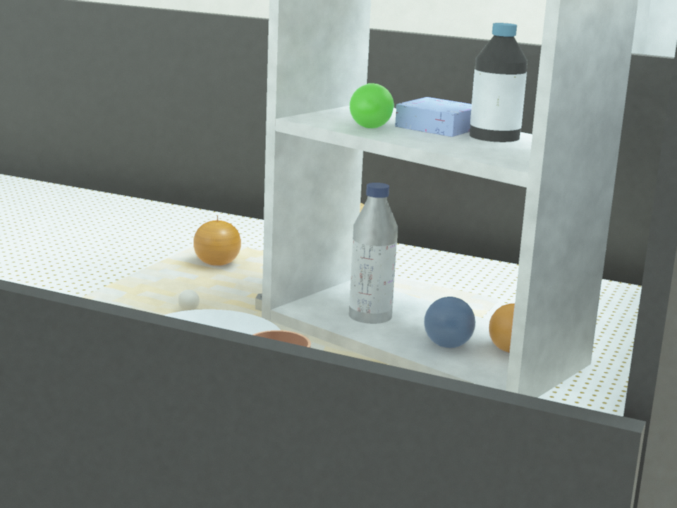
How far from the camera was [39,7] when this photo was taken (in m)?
2.121

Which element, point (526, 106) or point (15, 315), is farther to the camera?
point (526, 106)

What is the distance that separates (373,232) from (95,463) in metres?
0.565

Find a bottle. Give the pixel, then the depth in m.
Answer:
[373,259], 1.427 m

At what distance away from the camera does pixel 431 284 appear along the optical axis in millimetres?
1664

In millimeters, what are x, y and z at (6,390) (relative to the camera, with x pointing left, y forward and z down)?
(306, 987, 126)

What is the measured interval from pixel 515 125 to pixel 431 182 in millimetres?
558

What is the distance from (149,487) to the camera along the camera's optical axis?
94.8 centimetres

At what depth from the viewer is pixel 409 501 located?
0.841 m

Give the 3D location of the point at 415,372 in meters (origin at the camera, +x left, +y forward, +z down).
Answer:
(-0.060, 0.826, 0.092)

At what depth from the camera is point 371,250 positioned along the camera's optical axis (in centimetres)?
142.3

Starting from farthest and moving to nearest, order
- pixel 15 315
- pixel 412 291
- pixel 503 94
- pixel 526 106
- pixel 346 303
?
1. pixel 526 106
2. pixel 412 291
3. pixel 346 303
4. pixel 503 94
5. pixel 15 315

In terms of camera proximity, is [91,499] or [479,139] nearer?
[91,499]

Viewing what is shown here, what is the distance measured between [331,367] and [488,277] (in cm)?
90.7

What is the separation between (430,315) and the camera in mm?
1367

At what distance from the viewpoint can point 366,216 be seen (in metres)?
1.422

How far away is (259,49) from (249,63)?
3.3cm

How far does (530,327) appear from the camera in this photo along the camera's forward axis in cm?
123.7
